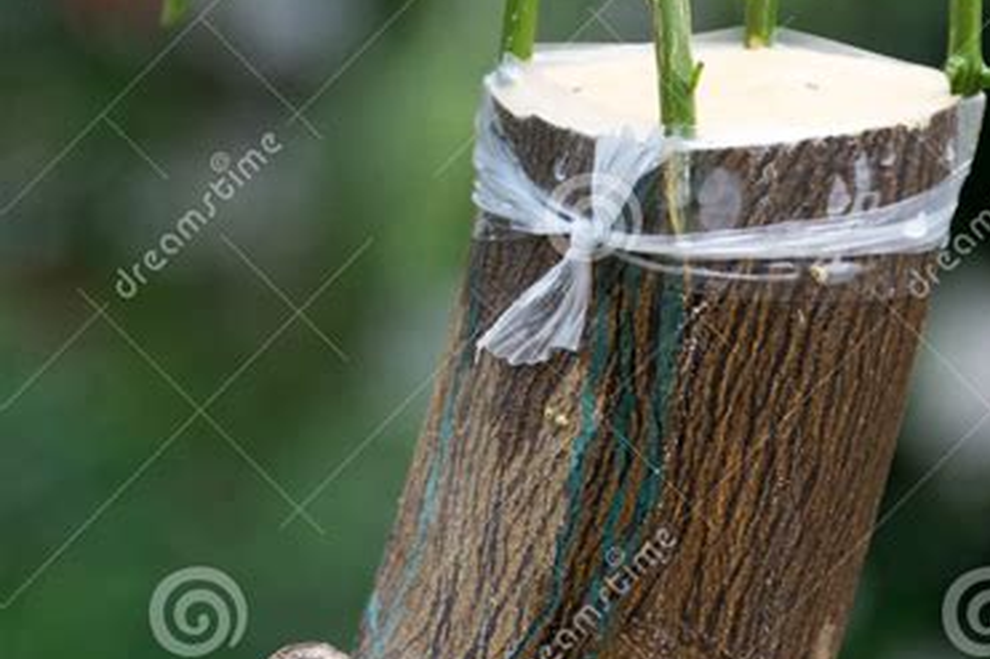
Prompt: Depth of the spot at (180, 180) from the viewer?
Options: 563 millimeters | 858 millimeters
Response: 858 millimeters

Prompt: Tell me the distance between the camera and the white plastic wrap.
Options: 293 millimeters | 605 millimeters | 142 millimeters
Response: 605 millimeters

Prompt: How far is the white plastic wrap at pixel (695, 249) from the spot at (4, 622)?
Options: 459 millimeters | 324 millimeters
Response: 324 millimeters

Prompt: please estimate depth for the spot at (185, 49)
Options: 870 millimeters | 1746 millimeters
Response: 870 millimeters

